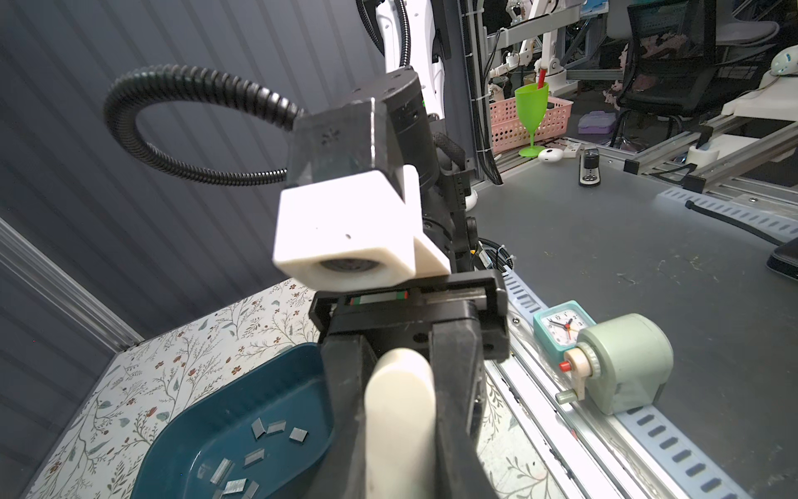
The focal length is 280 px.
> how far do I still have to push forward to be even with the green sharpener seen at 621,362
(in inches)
4.8 in forward.
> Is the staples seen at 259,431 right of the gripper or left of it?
Going by the photo, left.
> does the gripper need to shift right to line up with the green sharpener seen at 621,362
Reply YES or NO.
YES
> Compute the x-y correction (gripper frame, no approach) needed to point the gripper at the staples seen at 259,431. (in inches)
The sideways and vertical offset from the gripper's axis to the staples seen at 259,431 is 7.6 in left and 11.8 in down.
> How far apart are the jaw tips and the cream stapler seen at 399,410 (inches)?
The fingertips are 0.5 in from the cream stapler seen at 399,410.
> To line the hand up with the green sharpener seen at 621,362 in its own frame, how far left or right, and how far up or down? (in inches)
The sideways and vertical offset from the gripper's axis to the green sharpener seen at 621,362 is 8.1 in right and 4.5 in down.
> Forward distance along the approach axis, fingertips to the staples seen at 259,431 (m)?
0.185 m ahead.
